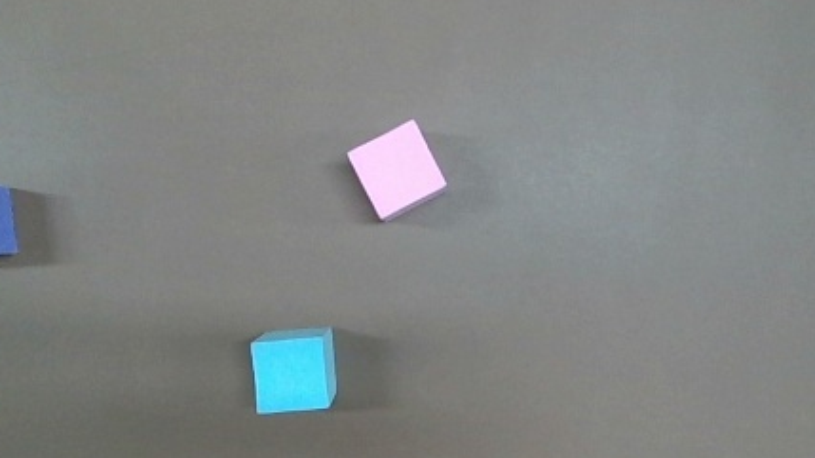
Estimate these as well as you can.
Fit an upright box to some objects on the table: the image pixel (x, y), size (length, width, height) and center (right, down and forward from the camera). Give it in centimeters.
1. blue cube: [293, 369]; [6.2, 6.0, 6.6]; [-8.9, 11.5, 61.8] cm

